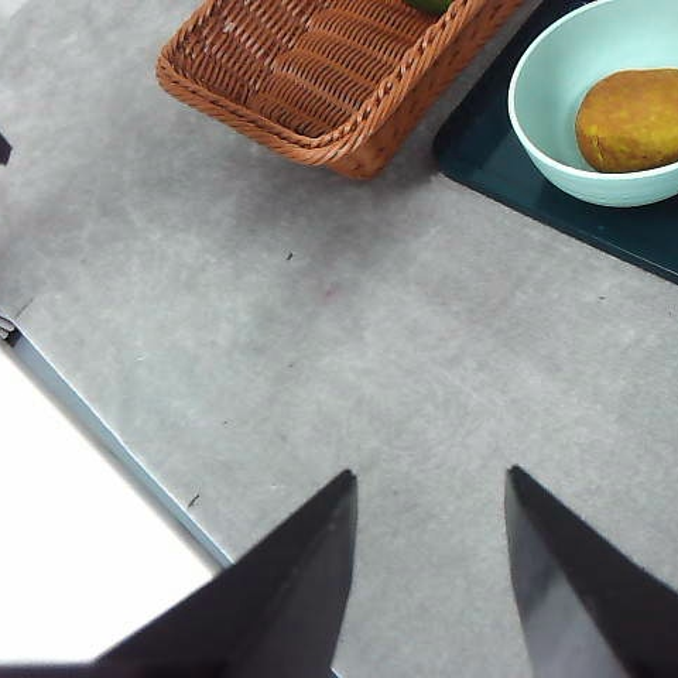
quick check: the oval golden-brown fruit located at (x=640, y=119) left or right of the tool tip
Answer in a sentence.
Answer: The side of the gripper that the oval golden-brown fruit located at (x=640, y=119) is on is the right.
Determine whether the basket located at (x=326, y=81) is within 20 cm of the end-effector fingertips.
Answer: Nope
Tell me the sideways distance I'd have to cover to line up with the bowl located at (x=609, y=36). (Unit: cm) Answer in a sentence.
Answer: With respect to the gripper tips, the lateral displacement of the bowl located at (x=609, y=36) is 10.1 cm right.
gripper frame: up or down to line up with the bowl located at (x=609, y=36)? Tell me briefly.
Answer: Move up.
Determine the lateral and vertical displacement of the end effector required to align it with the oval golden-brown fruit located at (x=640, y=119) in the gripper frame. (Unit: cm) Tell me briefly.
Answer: Move 10.6 cm right and 5.8 cm up.
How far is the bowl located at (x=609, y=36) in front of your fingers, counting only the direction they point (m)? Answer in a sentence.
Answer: In the pointing direction, the distance still to close between the jaws and the bowl located at (x=609, y=36) is 0.291 m.
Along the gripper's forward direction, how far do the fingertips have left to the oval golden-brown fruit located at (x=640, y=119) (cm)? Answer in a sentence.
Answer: The approach-axis offset between the TCP and the oval golden-brown fruit located at (x=640, y=119) is 23.3 cm.
